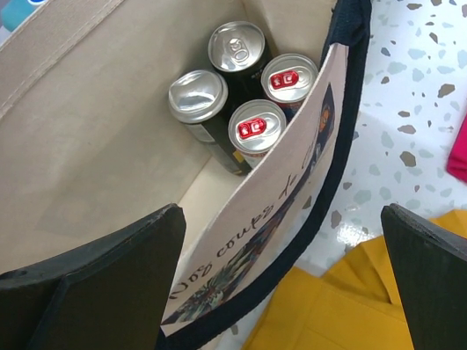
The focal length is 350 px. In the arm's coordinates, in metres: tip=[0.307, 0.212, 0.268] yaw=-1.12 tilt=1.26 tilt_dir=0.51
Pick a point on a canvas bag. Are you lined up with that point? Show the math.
Canvas bag: pixel (95, 154)
Where the gripper would land if lowered vertically: (323, 269)
Error right in the image: about -0.172 m
Error up in the image: about 0.078 m
Image right, in the arm's axes = (cos(yaw), sin(yaw)) = (cos(-1.12), sin(-1.12)) = (0.436, -0.900)
Image up, in the arm's axes = (-sin(yaw), cos(yaw)) = (0.900, 0.436)
Move = error right * image right + error up * image up = -0.172 * (0.436, -0.900) + 0.078 * (0.900, 0.436) = (-0.005, 0.189) m
New position = tip + move = (0.307, 0.212) + (-0.005, 0.189) = (0.302, 0.401) m
Length of the move = sqrt((-0.005)^2 + 0.189^2) = 0.189 m
Lined up (within 0.02 m)? 0.189 >= 0.02, so no
